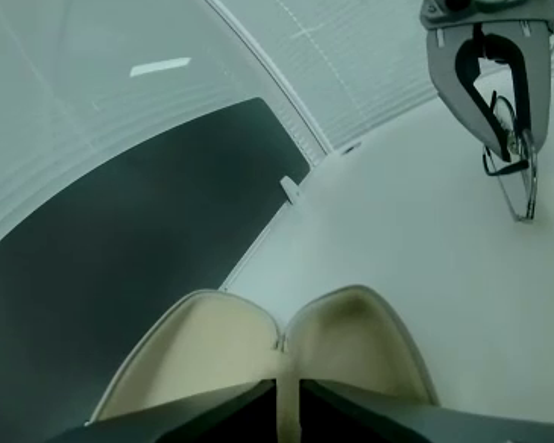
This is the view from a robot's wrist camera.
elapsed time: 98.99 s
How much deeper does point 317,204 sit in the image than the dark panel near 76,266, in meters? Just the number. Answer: 0.196
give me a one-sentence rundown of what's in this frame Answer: A wrist or gripper camera with two pale fingertips at the bottom looks at a white surface beside a large dark panel, while another grey gripper at the top right holds a pair of glasses.
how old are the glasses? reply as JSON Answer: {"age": null, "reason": "can't tell the age of the glasses from a photo"}
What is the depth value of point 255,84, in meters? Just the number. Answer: 0.677
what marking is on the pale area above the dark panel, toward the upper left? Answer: a short bright white streak
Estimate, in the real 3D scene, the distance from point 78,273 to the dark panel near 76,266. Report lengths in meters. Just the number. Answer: 0.009
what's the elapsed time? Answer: 98.99 s
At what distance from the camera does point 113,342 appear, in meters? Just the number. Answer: 0.204
